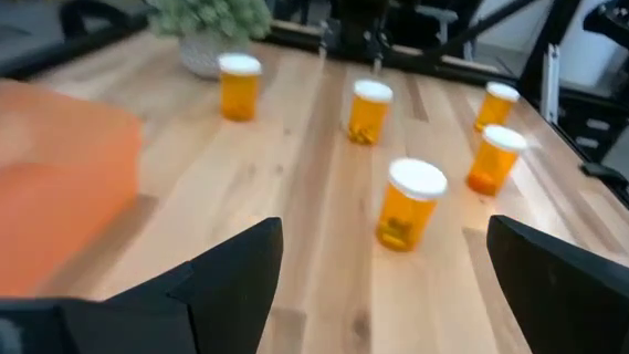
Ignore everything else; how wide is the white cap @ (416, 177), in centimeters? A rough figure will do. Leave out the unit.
5
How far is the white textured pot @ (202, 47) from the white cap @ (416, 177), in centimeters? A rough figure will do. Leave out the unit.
35
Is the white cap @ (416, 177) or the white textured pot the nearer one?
white cap
